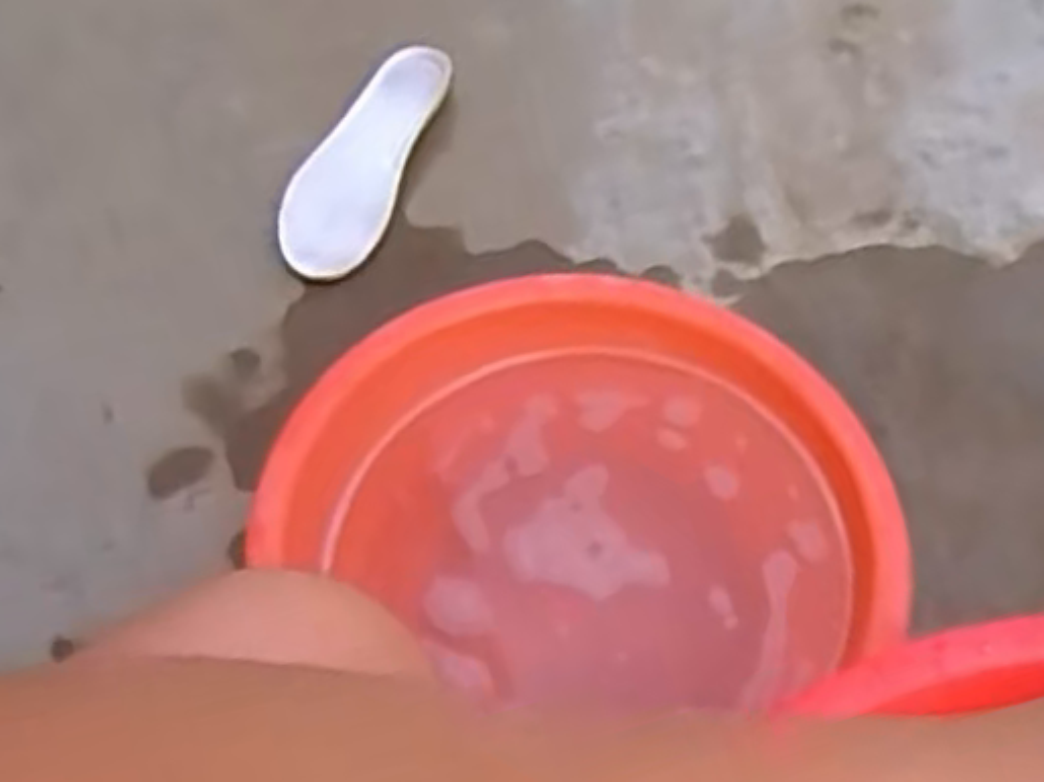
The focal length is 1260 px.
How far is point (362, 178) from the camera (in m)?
0.961
